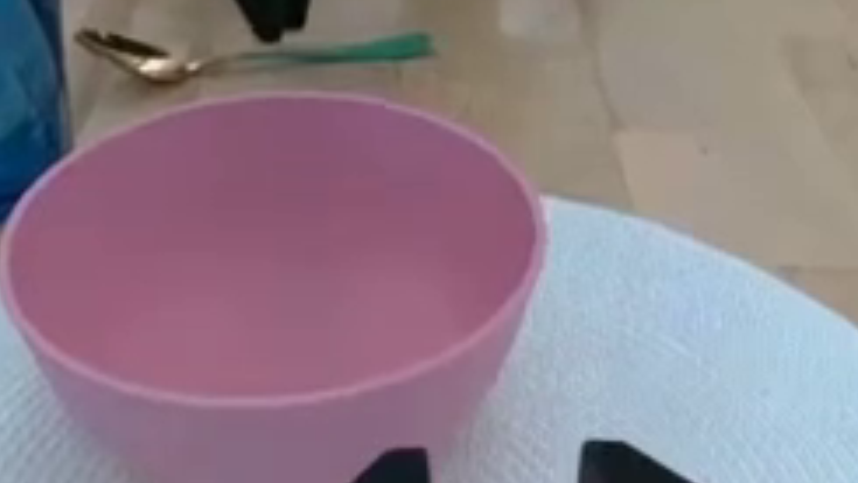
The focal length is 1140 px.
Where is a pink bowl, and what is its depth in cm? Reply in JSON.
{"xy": [271, 288], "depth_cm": 38.8}
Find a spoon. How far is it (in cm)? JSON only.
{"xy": [264, 54], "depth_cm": 56.1}
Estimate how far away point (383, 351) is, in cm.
37.4
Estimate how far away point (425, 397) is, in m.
0.275
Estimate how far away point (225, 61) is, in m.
0.554
